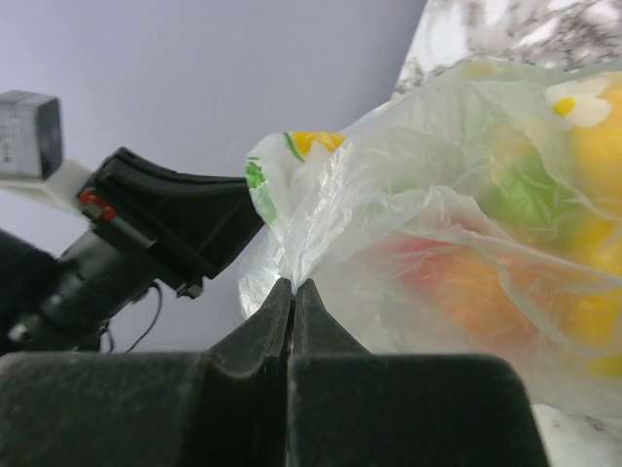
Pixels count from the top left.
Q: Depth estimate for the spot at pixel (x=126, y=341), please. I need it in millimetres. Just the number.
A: 704
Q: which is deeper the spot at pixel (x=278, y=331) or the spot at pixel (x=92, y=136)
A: spot at pixel (x=92, y=136)
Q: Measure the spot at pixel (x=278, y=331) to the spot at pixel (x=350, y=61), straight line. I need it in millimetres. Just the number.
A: 597
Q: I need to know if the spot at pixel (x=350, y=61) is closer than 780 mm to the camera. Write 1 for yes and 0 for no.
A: 1
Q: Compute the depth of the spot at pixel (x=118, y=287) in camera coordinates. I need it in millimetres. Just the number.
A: 256
